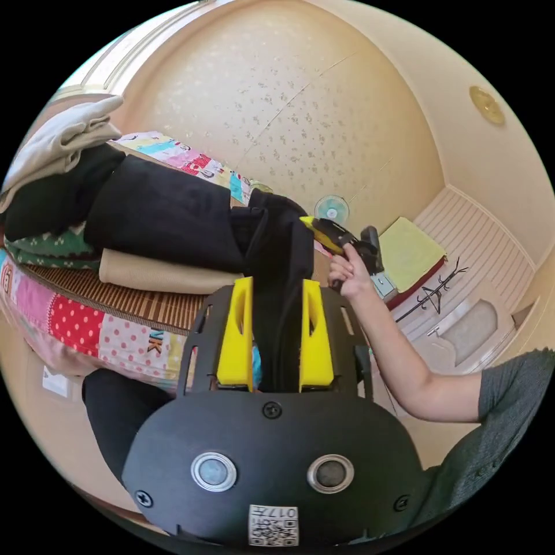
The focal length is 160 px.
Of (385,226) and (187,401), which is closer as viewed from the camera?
(187,401)

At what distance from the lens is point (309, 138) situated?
1.506 metres

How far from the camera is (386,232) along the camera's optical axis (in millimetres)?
2868

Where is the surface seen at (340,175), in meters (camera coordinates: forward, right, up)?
(1.960, 0.898, 1.580)

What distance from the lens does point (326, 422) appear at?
0.043 m

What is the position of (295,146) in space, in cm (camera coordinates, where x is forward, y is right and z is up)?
(155.4, 20.4, 166.8)

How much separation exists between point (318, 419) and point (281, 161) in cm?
223.7

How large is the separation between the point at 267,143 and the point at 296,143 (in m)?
0.358

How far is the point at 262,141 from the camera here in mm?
1431

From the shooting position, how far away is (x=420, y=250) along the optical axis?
2243 millimetres

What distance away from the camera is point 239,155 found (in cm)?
149.2

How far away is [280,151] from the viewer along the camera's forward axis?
1.562m

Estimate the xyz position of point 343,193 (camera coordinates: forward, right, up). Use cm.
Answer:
(218.7, 100.3, 140.0)

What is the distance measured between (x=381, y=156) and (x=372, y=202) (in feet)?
2.722

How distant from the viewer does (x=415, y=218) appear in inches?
109.08

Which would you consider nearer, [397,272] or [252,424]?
[252,424]

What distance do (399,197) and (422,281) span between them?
1.659 metres

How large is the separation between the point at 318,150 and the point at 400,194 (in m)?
1.959

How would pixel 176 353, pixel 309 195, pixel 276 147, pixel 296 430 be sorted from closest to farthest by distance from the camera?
pixel 296 430
pixel 176 353
pixel 276 147
pixel 309 195

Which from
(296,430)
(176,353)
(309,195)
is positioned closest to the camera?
(296,430)

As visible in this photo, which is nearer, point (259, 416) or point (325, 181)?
point (259, 416)

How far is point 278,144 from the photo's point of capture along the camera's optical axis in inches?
58.93

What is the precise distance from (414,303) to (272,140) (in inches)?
134.74
